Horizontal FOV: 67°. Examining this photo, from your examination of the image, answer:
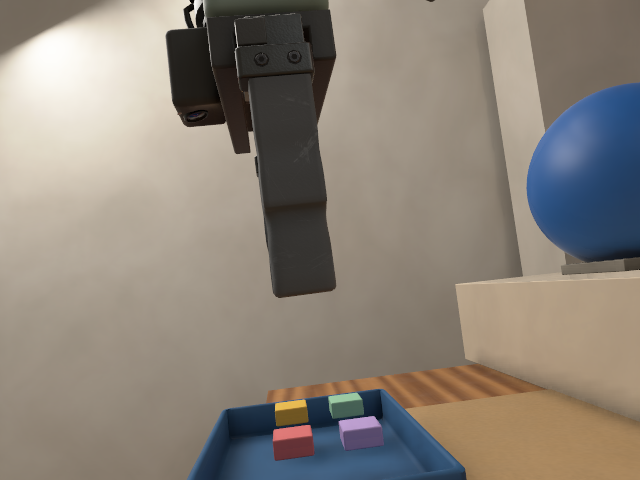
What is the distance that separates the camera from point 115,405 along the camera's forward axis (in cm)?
160.5

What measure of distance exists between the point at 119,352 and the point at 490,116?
1585 millimetres

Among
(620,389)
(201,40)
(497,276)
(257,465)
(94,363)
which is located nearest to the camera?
(201,40)

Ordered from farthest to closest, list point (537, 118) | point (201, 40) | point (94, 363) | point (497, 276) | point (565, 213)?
point (497, 276), point (94, 363), point (537, 118), point (565, 213), point (201, 40)

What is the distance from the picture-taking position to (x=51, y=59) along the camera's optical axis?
171.1 centimetres

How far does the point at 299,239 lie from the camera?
159 millimetres

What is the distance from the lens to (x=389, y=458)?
544 millimetres

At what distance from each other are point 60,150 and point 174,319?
2.351 ft

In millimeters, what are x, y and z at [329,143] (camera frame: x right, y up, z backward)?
(35, 354, -1756)

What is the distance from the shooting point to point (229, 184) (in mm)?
1712

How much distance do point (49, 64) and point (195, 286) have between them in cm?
95.1

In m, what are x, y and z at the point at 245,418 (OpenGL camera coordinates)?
(-0.107, -0.257, -0.689)

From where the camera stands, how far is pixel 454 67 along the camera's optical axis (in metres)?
1.82

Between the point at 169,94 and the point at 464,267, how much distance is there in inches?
48.79

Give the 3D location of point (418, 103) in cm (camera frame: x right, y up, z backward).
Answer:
(37.0, 51.2, -179.8)

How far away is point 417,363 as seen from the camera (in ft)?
5.56

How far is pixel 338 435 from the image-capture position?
2.124 ft

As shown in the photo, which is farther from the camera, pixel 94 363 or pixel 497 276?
pixel 497 276

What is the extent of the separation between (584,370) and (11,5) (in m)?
2.08

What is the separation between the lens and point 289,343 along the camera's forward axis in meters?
1.67

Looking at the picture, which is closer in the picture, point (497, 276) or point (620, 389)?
point (620, 389)

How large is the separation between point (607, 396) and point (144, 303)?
4.626 feet

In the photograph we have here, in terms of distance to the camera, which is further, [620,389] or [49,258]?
[49,258]
